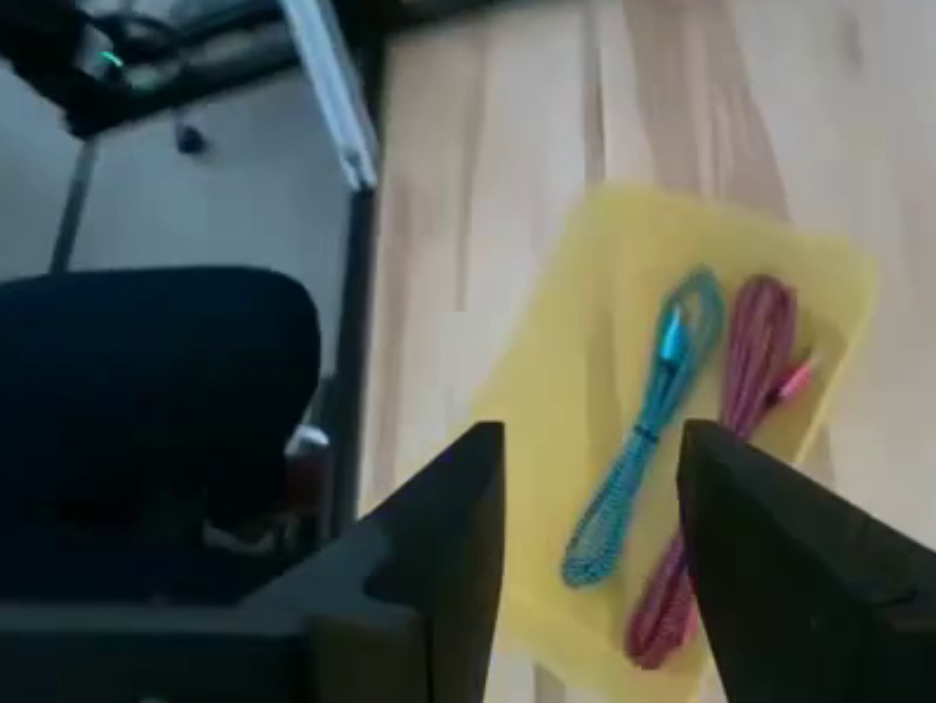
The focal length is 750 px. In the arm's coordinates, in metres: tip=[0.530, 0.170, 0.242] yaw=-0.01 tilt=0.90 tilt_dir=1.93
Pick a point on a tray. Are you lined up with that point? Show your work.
Tray: pixel (581, 583)
Spot straight below the gripper: (778, 604)
Error right in the picture ≈ -0.079 m
Error up in the picture ≈ 0.012 m
Picture right, in the arm's axes = (cos(yaw), sin(yaw)) = (cos(-0.01), sin(-0.01)) = (1.000, -0.010)
Picture up, in the arm's axes = (-sin(yaw), cos(yaw)) = (0.010, 1.000)
Move = error right × picture right + error up × picture up = -0.079 × (1.000, -0.010) + 0.012 × (0.010, 1.000) = (-0.079, 0.013) m
Goal = tip + move = (0.530, 0.170) + (-0.079, 0.013) = (0.451, 0.183) m
Length of the move = √((-0.079)² + 0.013²) = 0.080 m
Lined up (within 0.02 m)? 0.080 ≥ 0.02, so no
